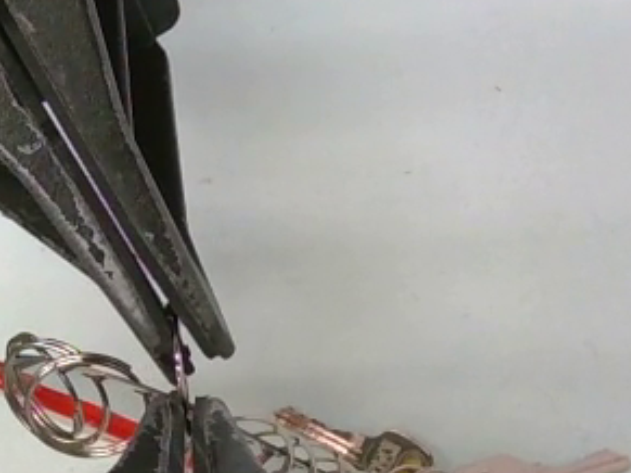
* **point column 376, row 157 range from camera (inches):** 13.6
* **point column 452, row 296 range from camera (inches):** 12.3
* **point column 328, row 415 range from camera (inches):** 11.3
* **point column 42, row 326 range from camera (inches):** 12.0
